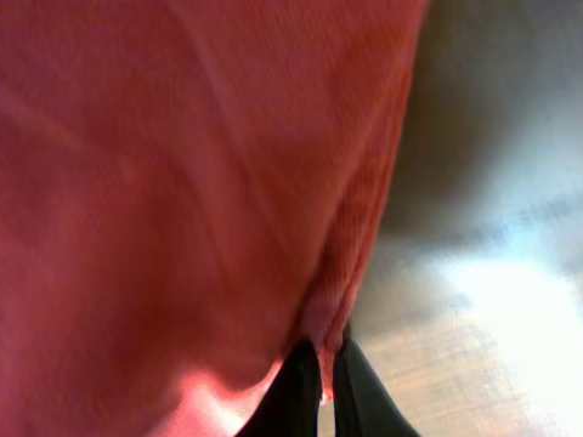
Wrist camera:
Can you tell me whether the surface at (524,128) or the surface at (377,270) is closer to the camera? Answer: The surface at (524,128).
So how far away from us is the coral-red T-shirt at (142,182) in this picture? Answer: 80 millimetres.
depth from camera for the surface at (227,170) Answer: 77 millimetres.
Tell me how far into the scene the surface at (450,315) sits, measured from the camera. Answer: 84 millimetres.
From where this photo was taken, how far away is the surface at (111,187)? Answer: 81 millimetres.
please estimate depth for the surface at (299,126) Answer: 69 millimetres.
